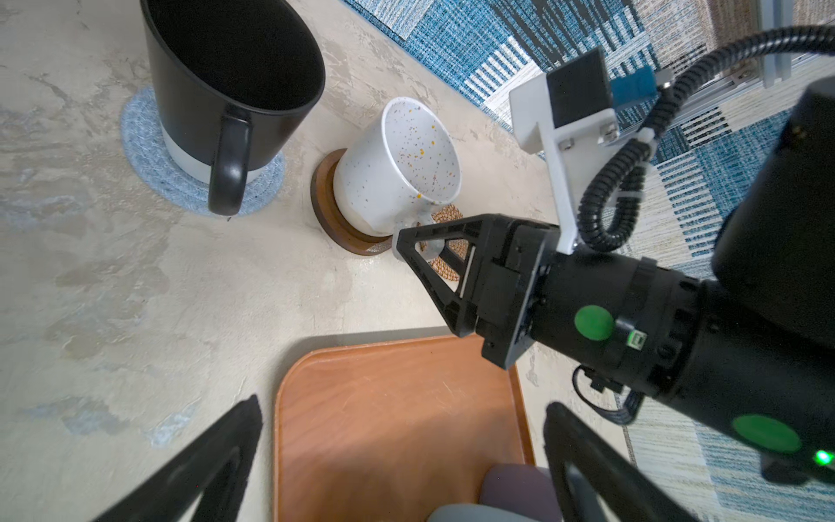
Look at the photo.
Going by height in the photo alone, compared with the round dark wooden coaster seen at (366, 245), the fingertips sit lower.
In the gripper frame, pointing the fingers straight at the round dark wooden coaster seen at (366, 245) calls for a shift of 3 cm to the left and 4 cm down.
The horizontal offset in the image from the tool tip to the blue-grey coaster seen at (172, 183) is 16 cm to the left.
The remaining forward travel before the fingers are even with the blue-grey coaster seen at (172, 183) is 14 cm.
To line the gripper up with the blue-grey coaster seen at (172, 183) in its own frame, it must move 4 cm up.
